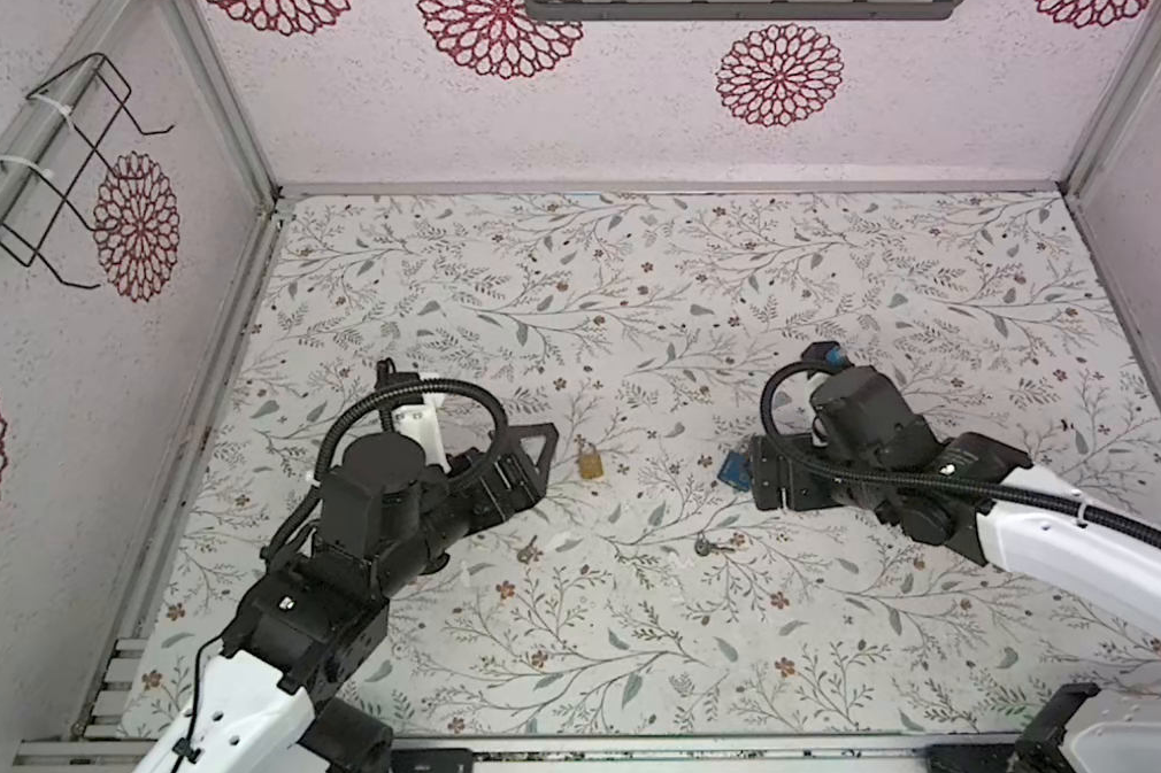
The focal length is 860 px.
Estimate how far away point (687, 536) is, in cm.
90.9
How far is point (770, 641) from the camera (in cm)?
84.3
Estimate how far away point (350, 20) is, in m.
1.062
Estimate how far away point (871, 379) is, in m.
0.649
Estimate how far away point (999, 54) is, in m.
1.120
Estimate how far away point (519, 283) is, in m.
1.134
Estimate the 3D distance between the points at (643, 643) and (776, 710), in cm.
13.8
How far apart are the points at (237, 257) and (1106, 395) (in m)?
1.161
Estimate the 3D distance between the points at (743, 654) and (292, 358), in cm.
63.3
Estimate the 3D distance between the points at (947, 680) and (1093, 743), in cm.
20.4
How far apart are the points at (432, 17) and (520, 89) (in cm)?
14.8
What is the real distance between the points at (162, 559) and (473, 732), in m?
0.388
